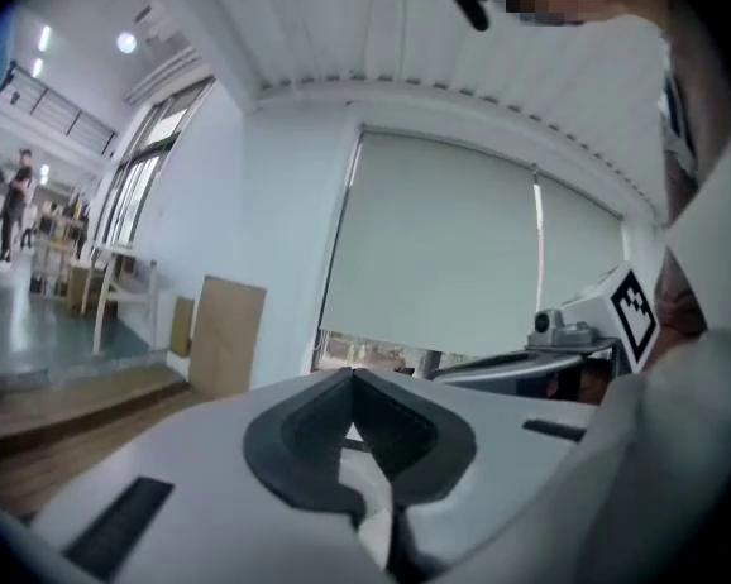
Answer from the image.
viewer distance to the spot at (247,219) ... 1.3 meters
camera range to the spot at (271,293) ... 1.3 meters
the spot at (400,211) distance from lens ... 1.5 meters
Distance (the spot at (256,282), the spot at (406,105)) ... 2.0 meters
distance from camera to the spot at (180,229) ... 1.3 meters
